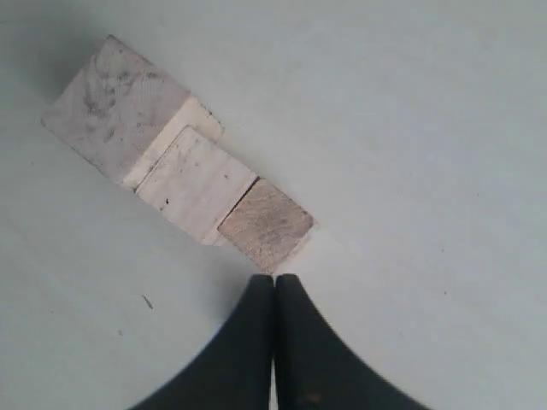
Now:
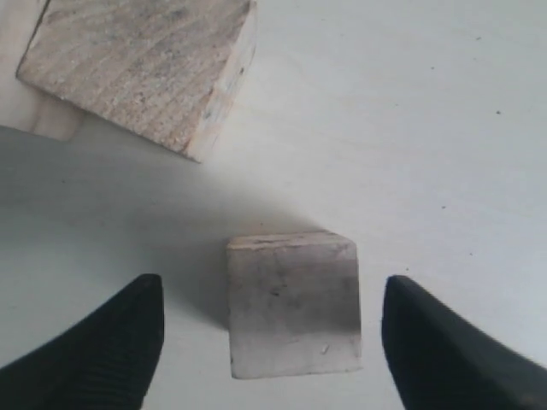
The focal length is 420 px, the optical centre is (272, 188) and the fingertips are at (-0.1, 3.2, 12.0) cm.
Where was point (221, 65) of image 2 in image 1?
[294, 245]
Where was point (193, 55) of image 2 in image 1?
[284, 238]
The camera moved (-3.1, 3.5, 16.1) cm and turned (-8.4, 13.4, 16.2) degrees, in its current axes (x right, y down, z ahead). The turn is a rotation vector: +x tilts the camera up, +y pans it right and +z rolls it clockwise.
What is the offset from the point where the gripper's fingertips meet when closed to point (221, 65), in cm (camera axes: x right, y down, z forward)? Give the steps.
In image 1: (294, 245)
Lens distortion: small
Corrected for the turn = (294, 245) rotated by (8.4, -13.4, -16.2) degrees = (203, 189)
Parallax in y = 189 - 65 = 124 px
Pixels from centre = 189 - 188 = 1 px
Depth = (focal length * move down - pixels from centre * move ahead) / parallax = (420 * 3.5 - 1 * 16.1) / 124 = (1470 - 16.1) / 124 = 1453.9 / 124 = 11.7 cm
Right of the camera = (x - centre x) * depth / focal length = (221 - 272) * 11.7 / 420 = -1.4 cm
Down from the camera = (y - centre y) * depth / focal length = (65 - 188) * 11.7 / 420 = -3.4 cm
From the fingertips = (right, down, depth) - fingertips = (-1.4, -3.4, 11.7) - (-0.1, 3.2, 12.0) = (-1.3, -6.6, -0.3) cm
Is that point where the fingertips would close? no
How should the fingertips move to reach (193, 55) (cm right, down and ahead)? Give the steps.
In image 1: (284, 238)
Lens distortion: small
Corrected for the turn = (284, 238) rotated by (8.4, -13.4, -16.2) degrees = (191, 186)
Parallax in y = 186 - 55 = 131 px
Pixels from centre = 186 - 188 = -2 px
Depth = (focal length * move down - pixels from centre * move ahead) / parallax = (420 * 3.5 - (-2) * 16.1) / 131 = (1470 - (-32.2)) / 131 = 1502.2 / 131 = 11.5 cm
Right of the camera = (x - centre x) * depth / focal length = (193 - 272) * 11.5 / 420 = -2.2 cm
Down from the camera = (y - centre y) * depth / focal length = (55 - 188) * 11.5 / 420 = -3.6 cm
From the fingertips = (right, down, depth) - fingertips = (-2.2, -3.6, 11.5) - (-0.1, 3.2, 12.0) = (-2.1, -6.8, -0.5) cm
Is that point where the fingertips would close? no
